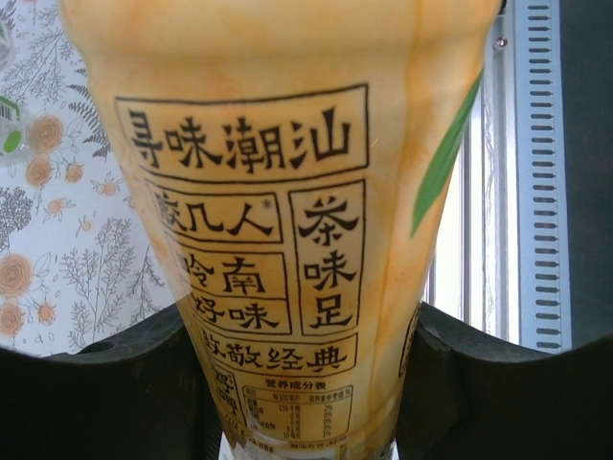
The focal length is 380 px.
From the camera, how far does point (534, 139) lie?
33.4 cm

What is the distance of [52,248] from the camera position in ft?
1.199

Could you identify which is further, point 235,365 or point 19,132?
point 19,132

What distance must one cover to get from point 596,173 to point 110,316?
0.456 meters

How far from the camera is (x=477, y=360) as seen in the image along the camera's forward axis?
0.063 meters

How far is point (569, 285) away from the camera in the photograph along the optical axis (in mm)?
313

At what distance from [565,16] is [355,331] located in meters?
0.425

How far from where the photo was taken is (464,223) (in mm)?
330

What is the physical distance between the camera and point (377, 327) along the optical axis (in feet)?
0.241

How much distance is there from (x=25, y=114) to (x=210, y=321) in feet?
1.459

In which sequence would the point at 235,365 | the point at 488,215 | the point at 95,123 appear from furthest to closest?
the point at 95,123, the point at 488,215, the point at 235,365

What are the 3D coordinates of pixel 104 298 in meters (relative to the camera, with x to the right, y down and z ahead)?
(-0.187, 0.064, 0.352)

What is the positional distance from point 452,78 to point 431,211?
2.2 centimetres

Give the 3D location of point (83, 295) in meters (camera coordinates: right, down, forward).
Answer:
(-0.209, 0.062, 0.355)

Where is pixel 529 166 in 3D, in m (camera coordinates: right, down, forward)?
(0.201, -0.057, 0.331)

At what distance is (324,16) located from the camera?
0.043 metres

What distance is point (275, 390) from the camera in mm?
76

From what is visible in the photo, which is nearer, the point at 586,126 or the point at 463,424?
the point at 463,424

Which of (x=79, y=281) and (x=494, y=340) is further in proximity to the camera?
(x=79, y=281)

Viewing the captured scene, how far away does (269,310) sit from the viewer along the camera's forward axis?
0.217 feet

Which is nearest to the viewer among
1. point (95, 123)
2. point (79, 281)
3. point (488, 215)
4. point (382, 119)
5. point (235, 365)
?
point (382, 119)

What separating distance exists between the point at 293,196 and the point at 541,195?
0.345 meters

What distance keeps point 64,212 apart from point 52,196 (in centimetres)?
2.2
